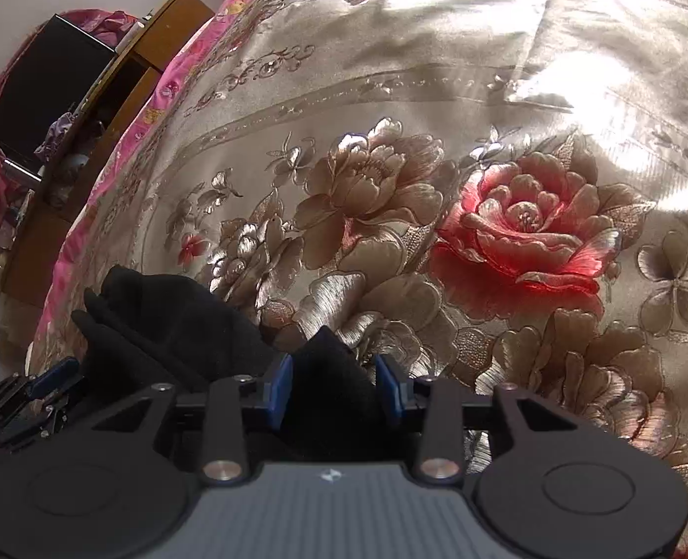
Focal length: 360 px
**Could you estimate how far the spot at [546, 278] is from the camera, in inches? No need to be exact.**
That's 6 in.

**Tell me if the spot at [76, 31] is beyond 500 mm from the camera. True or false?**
True

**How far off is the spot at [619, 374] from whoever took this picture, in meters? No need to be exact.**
Its depth is about 0.12 m.

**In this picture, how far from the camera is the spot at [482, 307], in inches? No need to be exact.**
6 in, roughly.

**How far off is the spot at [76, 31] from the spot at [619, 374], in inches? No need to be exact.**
Roughly 76 in in a straight line.

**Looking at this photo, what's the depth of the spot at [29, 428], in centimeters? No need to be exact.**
Its depth is about 18 cm.

